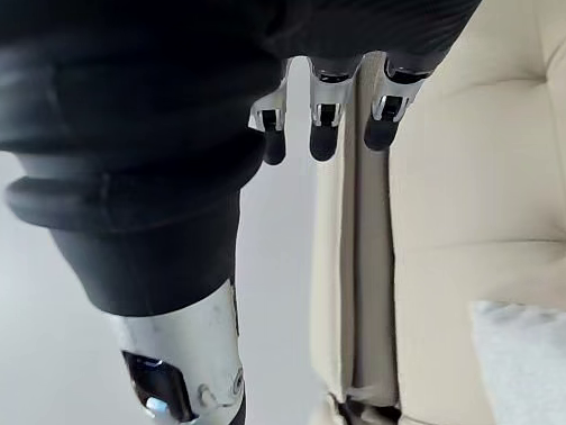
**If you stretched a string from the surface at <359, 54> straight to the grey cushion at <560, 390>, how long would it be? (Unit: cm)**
35.4 centimetres

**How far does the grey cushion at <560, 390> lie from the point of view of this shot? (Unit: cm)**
28.7 centimetres

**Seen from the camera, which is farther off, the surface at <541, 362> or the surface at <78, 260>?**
the surface at <541, 362>

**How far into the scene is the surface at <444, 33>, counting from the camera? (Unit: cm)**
7.9 centimetres

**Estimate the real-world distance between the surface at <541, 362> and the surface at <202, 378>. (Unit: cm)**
35.5 centimetres

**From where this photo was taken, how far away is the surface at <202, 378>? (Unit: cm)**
7.4 centimetres

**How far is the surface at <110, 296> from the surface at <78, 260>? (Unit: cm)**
0.9 centimetres

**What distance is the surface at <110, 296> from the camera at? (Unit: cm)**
6.4 centimetres

